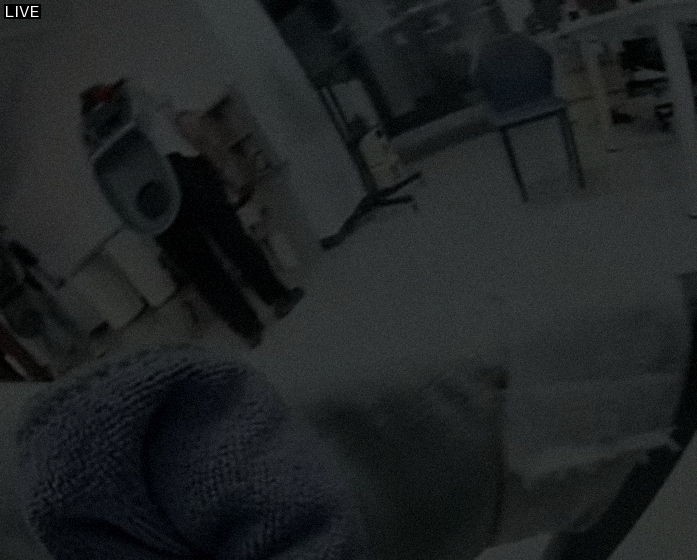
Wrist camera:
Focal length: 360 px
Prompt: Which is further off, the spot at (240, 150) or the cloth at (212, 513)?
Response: The spot at (240, 150) is more distant.

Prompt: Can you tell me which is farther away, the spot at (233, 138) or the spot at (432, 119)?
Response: It's the spot at (432, 119).

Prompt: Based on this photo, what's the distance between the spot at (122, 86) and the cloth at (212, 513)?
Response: The distance is about 6.2 feet.

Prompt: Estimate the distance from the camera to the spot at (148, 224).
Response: The spot at (148, 224) sits about 4.8 feet away.

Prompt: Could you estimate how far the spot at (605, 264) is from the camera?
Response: Maybe 4.0 feet.

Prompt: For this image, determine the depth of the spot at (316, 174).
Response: 9.3 feet, roughly.

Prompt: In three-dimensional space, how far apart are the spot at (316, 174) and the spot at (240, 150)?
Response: Around 2.0 feet, point to point.

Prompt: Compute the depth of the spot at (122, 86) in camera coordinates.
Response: About 4.6 feet.

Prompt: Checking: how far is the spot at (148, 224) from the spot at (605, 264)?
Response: Looks like 5.9 feet.

